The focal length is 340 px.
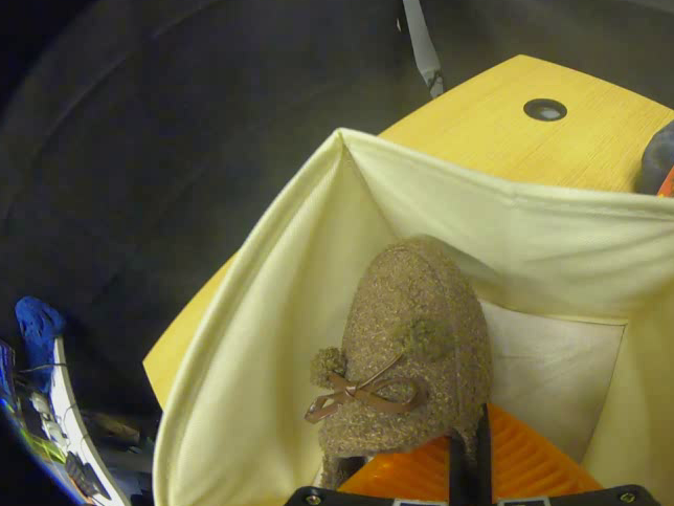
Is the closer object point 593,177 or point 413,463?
point 413,463

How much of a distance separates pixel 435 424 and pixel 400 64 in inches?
33.23

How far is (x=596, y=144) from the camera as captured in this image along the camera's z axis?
28.8 centimetres

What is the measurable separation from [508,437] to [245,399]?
0.384 feet

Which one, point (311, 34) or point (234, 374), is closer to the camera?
point (234, 374)

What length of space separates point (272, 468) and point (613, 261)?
0.745ft

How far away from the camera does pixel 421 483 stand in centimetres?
7.6

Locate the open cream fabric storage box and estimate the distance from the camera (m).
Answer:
[251, 345], 0.148 m

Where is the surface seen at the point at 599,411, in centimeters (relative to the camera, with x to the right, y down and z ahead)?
(15.9, 12.1, 15.1)

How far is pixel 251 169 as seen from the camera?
2.459 feet

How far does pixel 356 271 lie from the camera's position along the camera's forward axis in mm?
199

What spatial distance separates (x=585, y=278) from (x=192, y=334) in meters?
0.40

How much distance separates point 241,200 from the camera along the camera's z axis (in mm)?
790

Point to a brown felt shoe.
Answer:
[409,345]

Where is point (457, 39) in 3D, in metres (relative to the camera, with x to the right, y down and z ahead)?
(0.210, -0.567, 0.611)

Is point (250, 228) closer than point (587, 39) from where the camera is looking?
No

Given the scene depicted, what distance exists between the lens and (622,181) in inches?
9.75

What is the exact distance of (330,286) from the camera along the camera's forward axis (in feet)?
0.61

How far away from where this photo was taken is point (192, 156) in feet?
2.16
